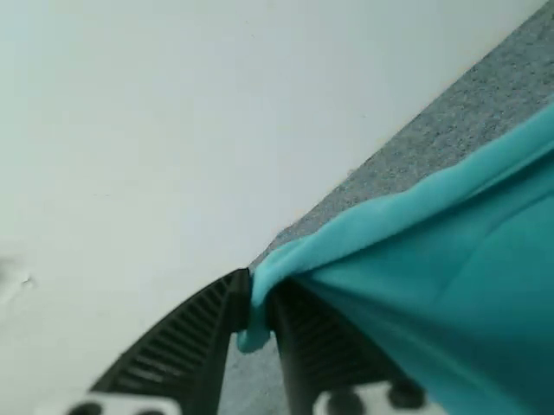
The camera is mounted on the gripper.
Along the camera's viewing axis, the surface at (168, 54) is 35.2 cm out.
Of the surface at (407, 41) and the surface at (158, 358), the shallower in depth is the surface at (158, 358).
The range from the camera to the surface at (422, 163) is 36.6 cm.
The distance separating the surface at (407, 41) and the surface at (422, 163) is roughly 12.5 cm.
Depth comparison of the surface at (295, 298) and the surface at (291, 144): the farther is the surface at (291, 144).
From the viewpoint of this photo, the surface at (408, 54) is 39.3 cm away.
